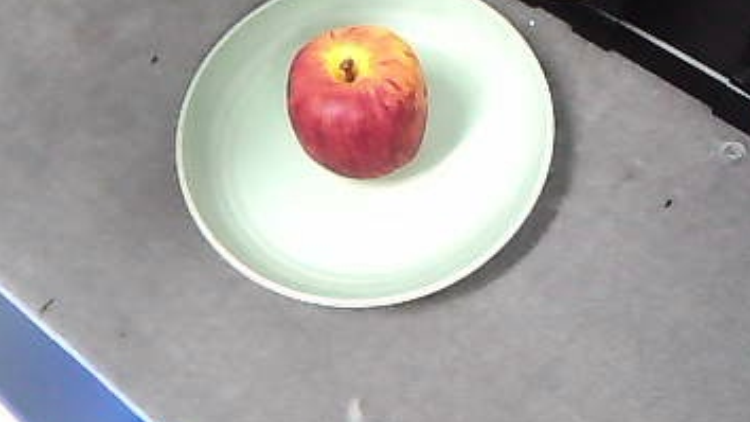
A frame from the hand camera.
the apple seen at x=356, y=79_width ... 0.068 m.
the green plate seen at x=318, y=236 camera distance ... 0.501 m.
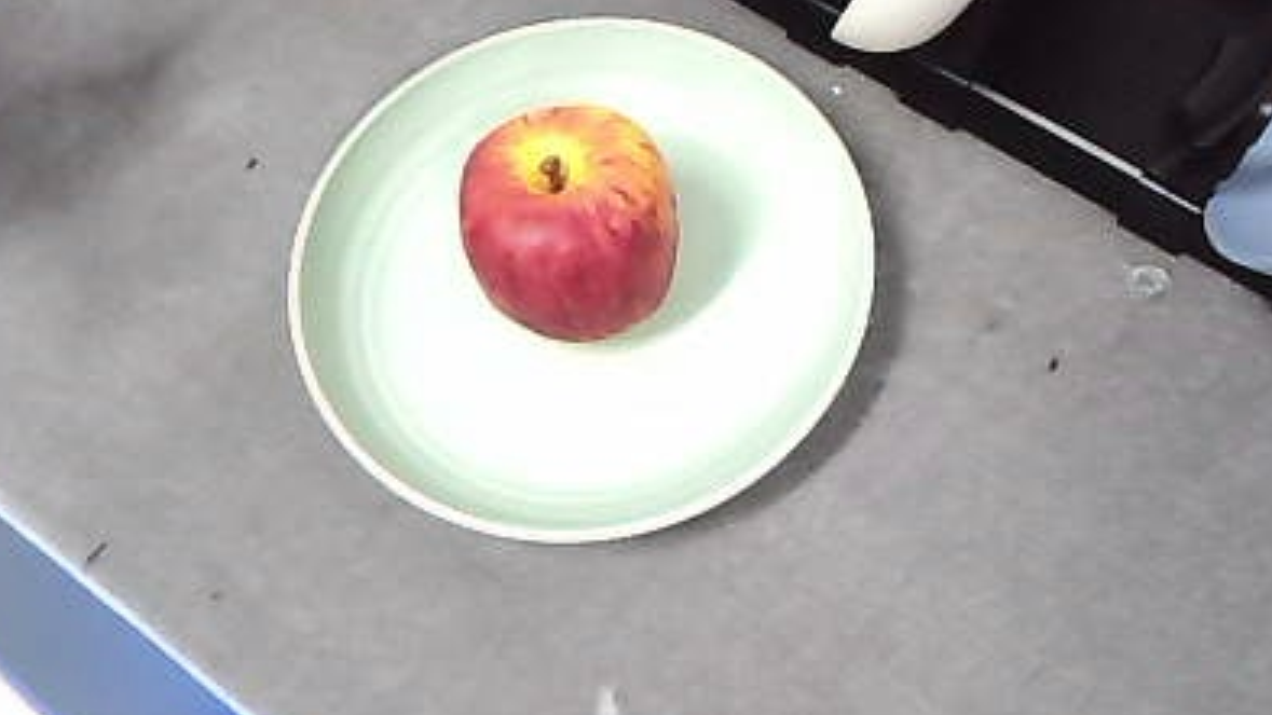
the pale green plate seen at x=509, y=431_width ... 0.197 m.
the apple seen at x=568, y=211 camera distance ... 0.447 m.
